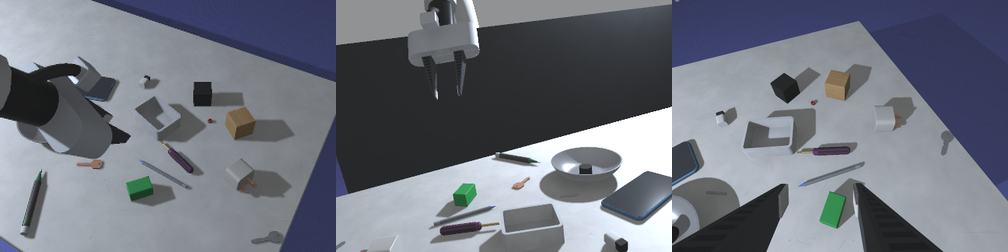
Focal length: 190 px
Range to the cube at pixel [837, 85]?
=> Around 403 mm
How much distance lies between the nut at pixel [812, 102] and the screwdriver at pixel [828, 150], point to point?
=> Around 133 mm
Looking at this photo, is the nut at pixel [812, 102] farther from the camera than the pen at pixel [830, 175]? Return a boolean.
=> True
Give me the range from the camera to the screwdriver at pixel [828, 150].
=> Around 358 mm
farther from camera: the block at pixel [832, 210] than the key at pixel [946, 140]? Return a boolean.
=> False
